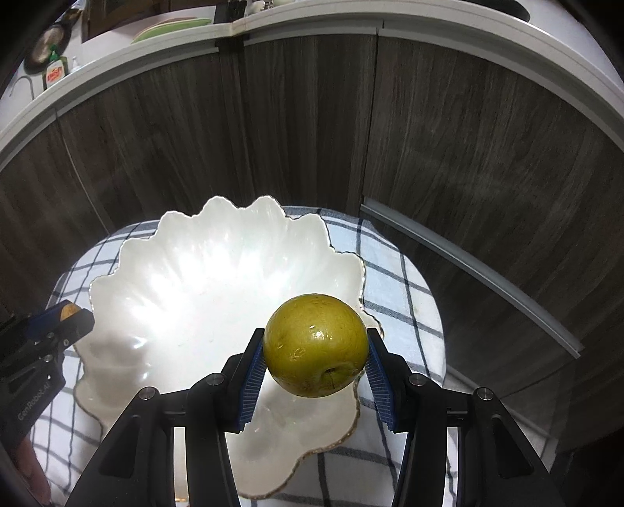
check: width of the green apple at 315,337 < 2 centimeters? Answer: no
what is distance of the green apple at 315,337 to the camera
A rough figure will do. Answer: 9 centimeters
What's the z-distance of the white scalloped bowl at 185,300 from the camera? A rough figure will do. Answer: 24 centimeters
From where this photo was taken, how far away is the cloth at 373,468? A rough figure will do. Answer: 14 centimeters
